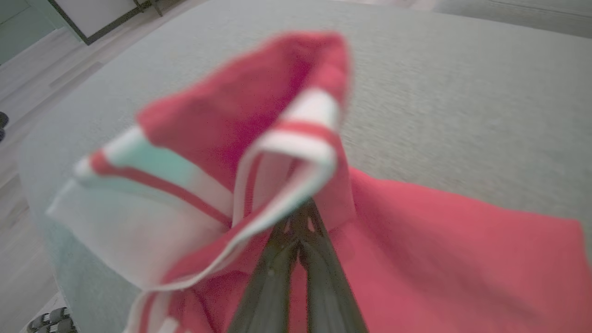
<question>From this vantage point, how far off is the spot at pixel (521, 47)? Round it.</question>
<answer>About 19 cm.</answer>
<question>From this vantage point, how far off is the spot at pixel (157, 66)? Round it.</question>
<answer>About 34 cm.</answer>
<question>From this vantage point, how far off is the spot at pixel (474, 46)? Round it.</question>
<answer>About 20 cm.</answer>
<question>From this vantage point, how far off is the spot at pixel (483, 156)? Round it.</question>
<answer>About 14 cm.</answer>
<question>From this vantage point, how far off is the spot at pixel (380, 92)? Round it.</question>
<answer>About 19 cm.</answer>
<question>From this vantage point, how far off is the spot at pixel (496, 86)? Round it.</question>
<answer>About 17 cm.</answer>
